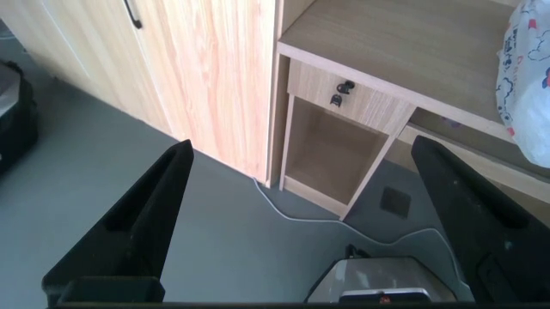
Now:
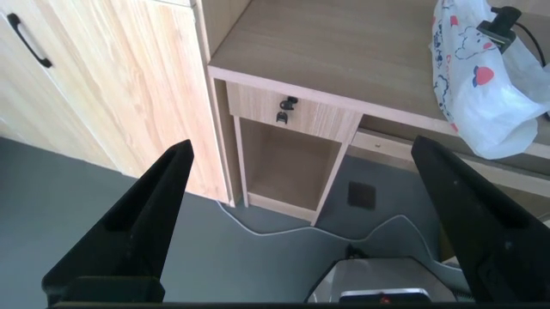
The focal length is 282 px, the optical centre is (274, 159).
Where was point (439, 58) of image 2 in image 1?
[508, 62]
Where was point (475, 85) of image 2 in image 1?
[545, 86]
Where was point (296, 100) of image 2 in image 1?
[353, 85]
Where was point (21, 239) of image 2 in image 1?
[82, 180]
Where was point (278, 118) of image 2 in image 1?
[333, 101]
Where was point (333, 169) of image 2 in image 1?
[374, 163]
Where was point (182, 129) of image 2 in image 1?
[240, 101]
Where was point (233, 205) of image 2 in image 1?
[268, 186]
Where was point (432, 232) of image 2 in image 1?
hidden
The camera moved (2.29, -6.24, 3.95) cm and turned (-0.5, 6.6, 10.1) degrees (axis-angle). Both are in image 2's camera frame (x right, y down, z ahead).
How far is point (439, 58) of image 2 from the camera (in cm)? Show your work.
Match in image 1: (508, 62)
Lens distortion: small
Without the rotation = (508, 62) rotated by (0.5, -6.6, -10.1) degrees = (440, 33)
Shift in y = 33 - 58 = -25 px
Pixels from centre = 33 - 159 = -126 px
Depth = (focal length × move down - pixels from centre × move ahead) / shift = (282 × (-6.24) - (-126) × 3.95) / (-25) = (-1759.68 - (-497.7)) / (-25) = -1261.98 / (-25) = 50.5 cm
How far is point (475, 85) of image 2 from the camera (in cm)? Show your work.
Match in image 1: (545, 86)
Lens distortion: small
Without the rotation = (545, 86) rotated by (0.5, -6.6, -10.1) degrees = (474, 51)
Shift in y = 51 - 85 = -34 px
Pixels from centre = 51 - 159 = -108 px
Depth = (focal length × move down - pixels from centre × move ahead) / shift = (282 × (-6.24) - (-108) × 3.95) / (-34) = (-1759.68 - (-426.6)) / (-34) = -1333.08 / (-34) = 39.2 cm
